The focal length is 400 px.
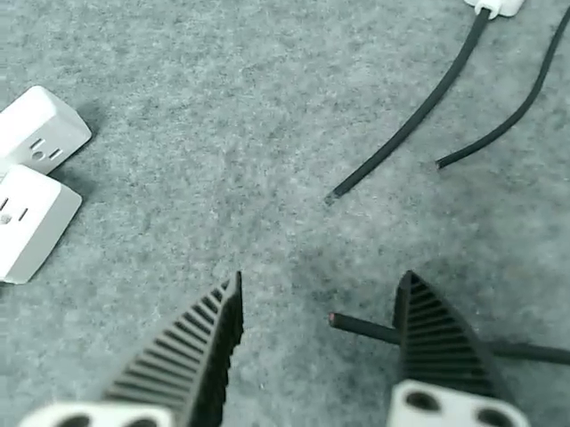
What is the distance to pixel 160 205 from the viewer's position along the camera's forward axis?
16.2 centimetres

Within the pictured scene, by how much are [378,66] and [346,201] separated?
0.058m

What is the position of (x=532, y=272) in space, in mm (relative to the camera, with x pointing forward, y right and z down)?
(153, 96, 23)

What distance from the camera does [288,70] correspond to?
0.169 meters

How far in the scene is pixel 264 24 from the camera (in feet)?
0.573

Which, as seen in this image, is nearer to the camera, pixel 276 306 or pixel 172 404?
pixel 172 404

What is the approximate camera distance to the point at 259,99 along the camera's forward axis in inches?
6.59

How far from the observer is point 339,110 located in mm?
167

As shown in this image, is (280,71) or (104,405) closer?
(104,405)

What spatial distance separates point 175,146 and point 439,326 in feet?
0.385

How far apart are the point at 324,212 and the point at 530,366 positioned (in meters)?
0.094

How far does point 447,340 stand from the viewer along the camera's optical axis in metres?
0.097

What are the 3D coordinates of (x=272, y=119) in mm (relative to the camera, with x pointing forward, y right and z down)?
(166, -1, -37)

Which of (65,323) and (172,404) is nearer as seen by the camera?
(172,404)

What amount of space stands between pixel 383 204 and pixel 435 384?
8.6 centimetres

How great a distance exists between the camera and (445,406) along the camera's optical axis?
0.075m

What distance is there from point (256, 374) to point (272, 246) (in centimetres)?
4.8

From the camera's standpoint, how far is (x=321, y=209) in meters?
0.160

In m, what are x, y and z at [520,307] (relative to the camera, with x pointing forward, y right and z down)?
(0.152, 0.091, 0.036)

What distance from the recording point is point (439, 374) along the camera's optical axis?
87 mm

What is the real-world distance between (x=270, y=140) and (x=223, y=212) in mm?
35
